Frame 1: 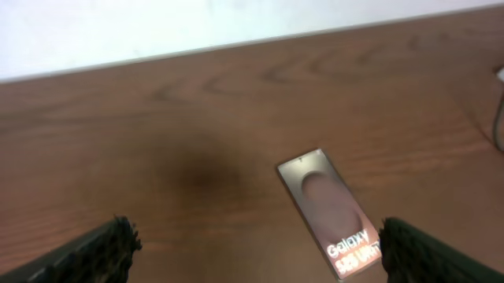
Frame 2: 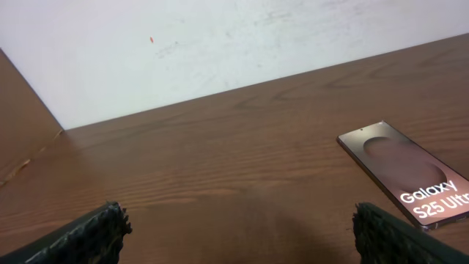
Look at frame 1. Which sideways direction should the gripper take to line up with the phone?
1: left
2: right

2

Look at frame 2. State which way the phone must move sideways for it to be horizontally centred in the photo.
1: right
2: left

2

